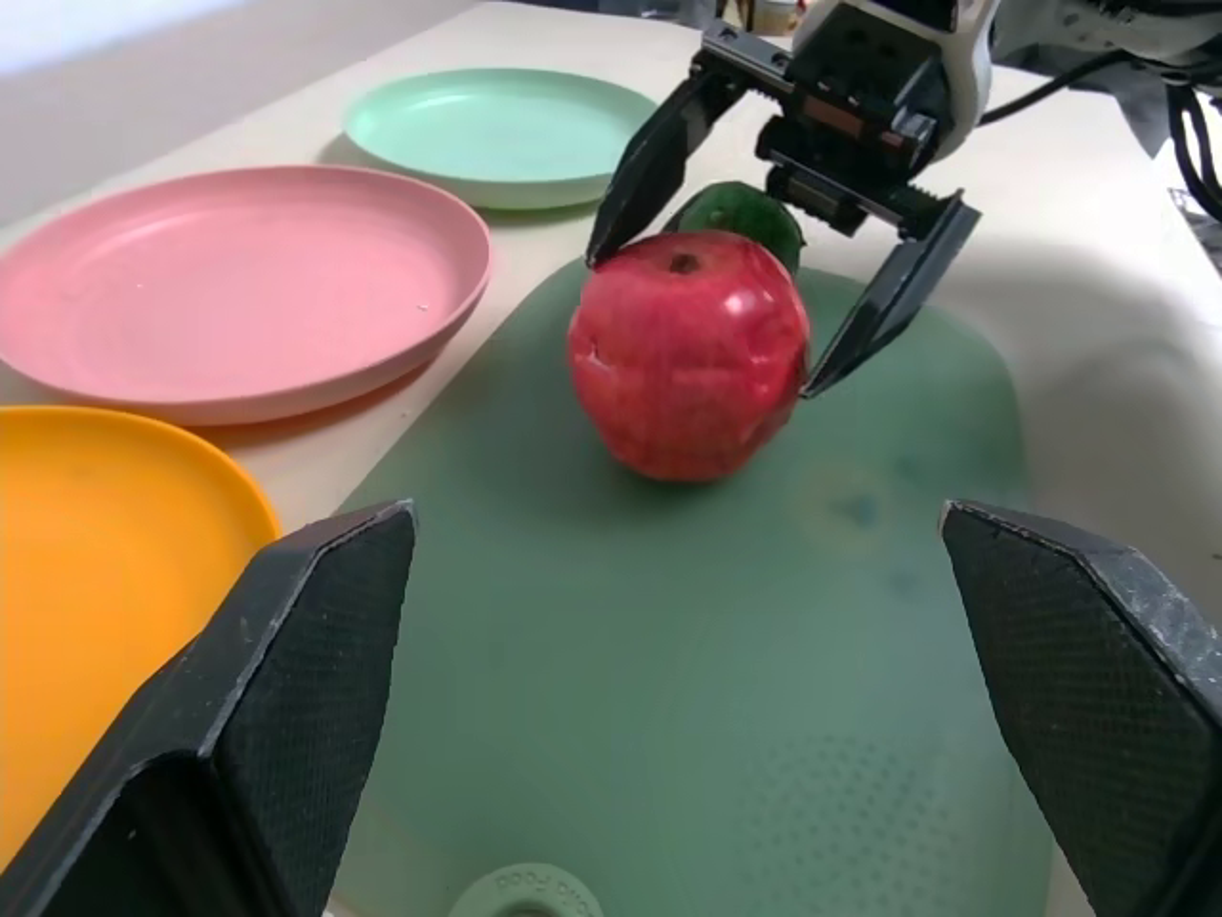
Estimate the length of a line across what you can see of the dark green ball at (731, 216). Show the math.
True span ~ 4.6 cm
Edge pixels: (688, 202), (804, 241)
Span in the image = sqrt((804 - 688)**2 + (241 - 202)**2) = 122 px
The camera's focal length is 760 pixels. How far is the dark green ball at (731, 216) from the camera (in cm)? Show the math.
Depth = focal length * true span / span in the image = 760 * 4.6 / 122 = 28.7 cm
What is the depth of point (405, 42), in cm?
64.2
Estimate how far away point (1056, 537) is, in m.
0.077
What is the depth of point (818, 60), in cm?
21.6
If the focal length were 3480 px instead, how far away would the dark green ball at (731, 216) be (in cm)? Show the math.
Depth = focal length * true span / span in the image = 3480 * 4.6 / 122 = 131.2 cm
